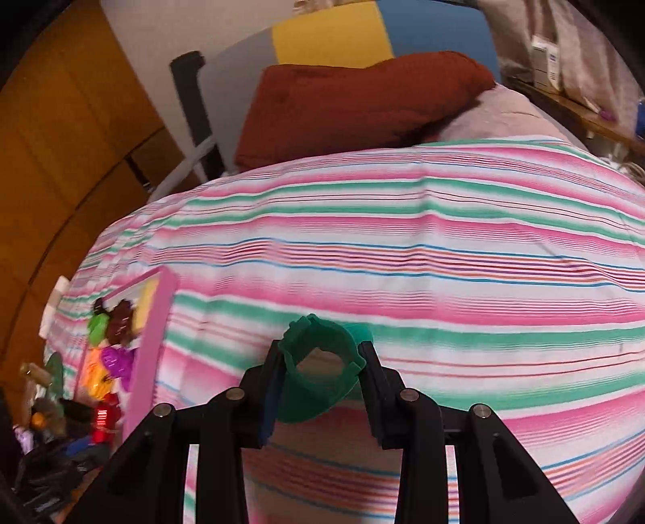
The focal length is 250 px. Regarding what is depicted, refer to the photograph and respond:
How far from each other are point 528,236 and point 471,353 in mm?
138

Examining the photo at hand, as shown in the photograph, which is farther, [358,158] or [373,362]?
[358,158]

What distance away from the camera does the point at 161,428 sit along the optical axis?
54 millimetres

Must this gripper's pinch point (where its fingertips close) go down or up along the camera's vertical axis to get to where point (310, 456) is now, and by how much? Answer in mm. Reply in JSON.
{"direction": "down", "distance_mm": 76}

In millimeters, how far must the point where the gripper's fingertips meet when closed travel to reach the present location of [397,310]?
75

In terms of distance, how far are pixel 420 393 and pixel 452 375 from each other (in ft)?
0.274

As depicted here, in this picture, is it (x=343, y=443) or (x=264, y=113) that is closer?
(x=343, y=443)

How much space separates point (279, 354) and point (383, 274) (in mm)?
124

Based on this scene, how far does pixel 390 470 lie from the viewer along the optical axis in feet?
0.372

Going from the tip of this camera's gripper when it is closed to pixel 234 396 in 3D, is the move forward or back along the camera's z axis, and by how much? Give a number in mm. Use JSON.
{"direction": "back", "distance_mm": 54}

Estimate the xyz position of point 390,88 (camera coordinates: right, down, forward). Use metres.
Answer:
(0.119, -0.333, 0.320)

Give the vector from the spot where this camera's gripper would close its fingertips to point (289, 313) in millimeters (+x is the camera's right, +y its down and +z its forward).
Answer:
(-27, -10, 71)

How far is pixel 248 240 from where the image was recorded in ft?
0.872

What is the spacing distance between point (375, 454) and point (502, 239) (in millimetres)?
209

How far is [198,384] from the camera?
0.592 feet

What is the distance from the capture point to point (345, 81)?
342mm

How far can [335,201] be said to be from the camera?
0.889 feet

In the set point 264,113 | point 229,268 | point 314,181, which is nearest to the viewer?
point 229,268

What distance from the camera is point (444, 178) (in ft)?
0.800

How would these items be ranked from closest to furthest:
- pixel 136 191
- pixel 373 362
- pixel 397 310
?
pixel 373 362
pixel 397 310
pixel 136 191

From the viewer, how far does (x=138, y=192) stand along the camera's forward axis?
94.9 centimetres

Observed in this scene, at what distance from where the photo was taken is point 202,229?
32.2 cm

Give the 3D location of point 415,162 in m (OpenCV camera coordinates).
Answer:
(0.122, -0.155, 0.279)

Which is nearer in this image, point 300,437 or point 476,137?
point 300,437

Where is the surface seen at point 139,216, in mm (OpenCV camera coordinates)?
(-449, -162, 477)

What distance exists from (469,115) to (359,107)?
0.772 feet

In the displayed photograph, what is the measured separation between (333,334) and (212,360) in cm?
13.1
